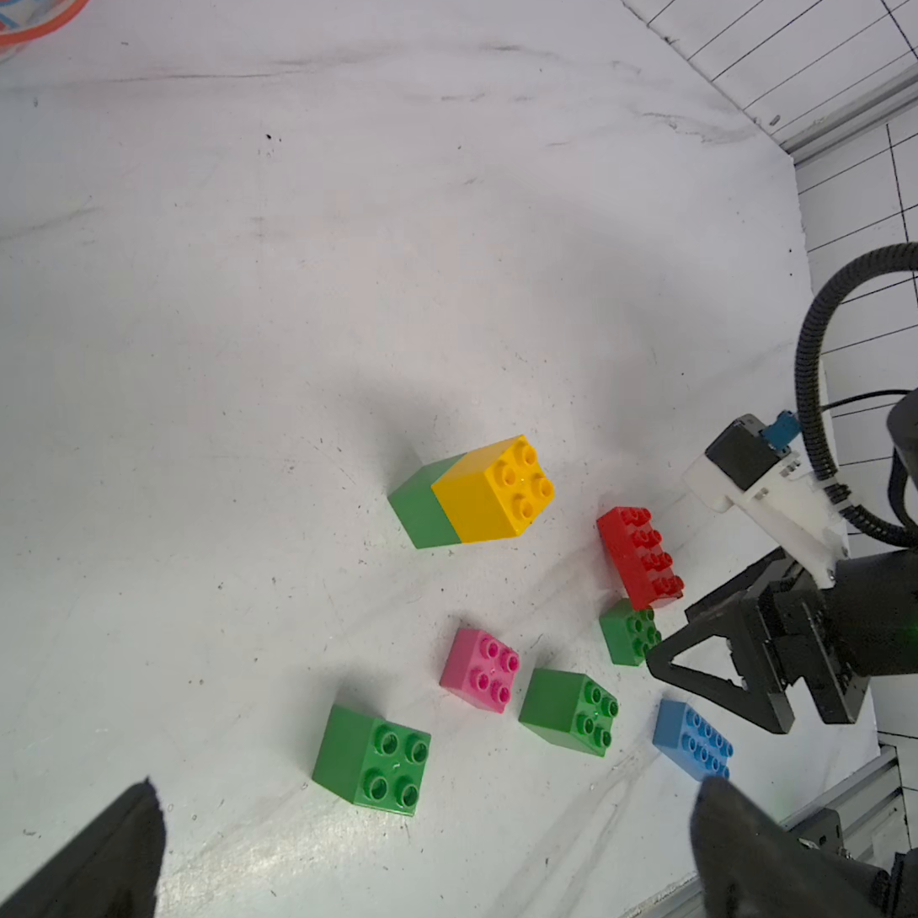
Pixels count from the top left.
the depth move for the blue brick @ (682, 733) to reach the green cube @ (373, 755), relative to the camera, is closer
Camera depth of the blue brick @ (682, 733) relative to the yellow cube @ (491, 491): farther.
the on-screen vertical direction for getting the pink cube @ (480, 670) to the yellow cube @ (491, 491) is up
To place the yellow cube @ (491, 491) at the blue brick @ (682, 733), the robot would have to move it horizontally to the right in the image.
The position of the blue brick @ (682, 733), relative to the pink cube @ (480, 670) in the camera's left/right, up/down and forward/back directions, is 15.1 centimetres to the right, 7.1 centimetres down and 9.8 centimetres forward.
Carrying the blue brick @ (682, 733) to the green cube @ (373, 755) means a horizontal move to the left in the frame.
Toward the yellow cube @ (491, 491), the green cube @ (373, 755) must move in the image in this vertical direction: up.
